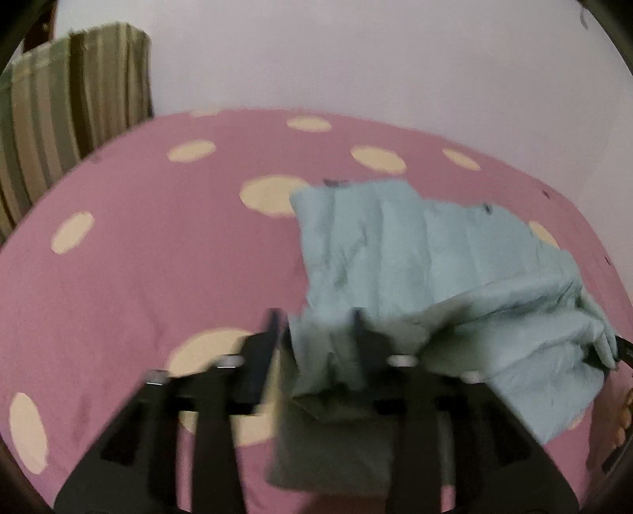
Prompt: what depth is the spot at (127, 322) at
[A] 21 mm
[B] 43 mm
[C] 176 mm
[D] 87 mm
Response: C

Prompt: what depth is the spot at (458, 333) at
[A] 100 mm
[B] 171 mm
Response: B

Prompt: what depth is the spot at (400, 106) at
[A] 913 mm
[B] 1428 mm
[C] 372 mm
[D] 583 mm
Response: D

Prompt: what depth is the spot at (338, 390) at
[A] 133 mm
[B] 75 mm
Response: A

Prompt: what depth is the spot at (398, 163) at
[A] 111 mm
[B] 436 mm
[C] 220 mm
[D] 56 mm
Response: B

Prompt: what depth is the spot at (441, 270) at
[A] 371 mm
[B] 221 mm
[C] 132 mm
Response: B

